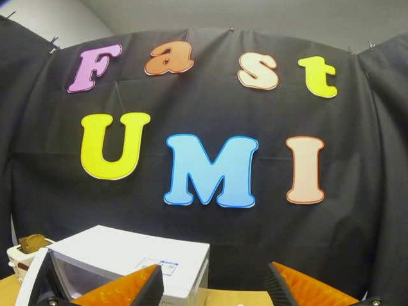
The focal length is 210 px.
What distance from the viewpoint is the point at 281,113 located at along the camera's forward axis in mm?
749

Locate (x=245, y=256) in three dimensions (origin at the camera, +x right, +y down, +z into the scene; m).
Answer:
(0.153, 0.427, 0.659)

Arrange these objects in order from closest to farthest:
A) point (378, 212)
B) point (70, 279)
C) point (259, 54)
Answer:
point (70, 279) < point (378, 212) < point (259, 54)

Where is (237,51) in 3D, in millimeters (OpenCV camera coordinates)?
(142, -536, 829)

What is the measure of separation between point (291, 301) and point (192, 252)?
44.3 cm

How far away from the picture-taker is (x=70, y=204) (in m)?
0.753

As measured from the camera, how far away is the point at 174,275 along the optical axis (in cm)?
33.7

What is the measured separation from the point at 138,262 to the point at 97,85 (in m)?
0.878

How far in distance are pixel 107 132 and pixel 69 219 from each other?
480mm

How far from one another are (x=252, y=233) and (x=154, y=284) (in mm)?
645

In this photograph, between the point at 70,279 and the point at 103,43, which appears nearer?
the point at 70,279

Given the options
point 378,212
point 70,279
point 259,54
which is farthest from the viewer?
point 259,54

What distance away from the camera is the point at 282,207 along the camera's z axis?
67.9 cm

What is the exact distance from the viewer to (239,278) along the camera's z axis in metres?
0.642

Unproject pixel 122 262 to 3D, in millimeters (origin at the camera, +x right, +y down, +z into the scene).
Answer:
(-184, 265, 366)

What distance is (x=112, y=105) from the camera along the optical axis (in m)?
0.816

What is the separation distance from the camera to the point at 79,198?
75.4 cm

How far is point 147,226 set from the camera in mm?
714

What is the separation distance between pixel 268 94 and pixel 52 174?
1036mm

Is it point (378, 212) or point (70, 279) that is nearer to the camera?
point (70, 279)

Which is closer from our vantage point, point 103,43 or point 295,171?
point 295,171

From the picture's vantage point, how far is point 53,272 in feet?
1.170

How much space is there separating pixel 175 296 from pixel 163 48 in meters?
1.041
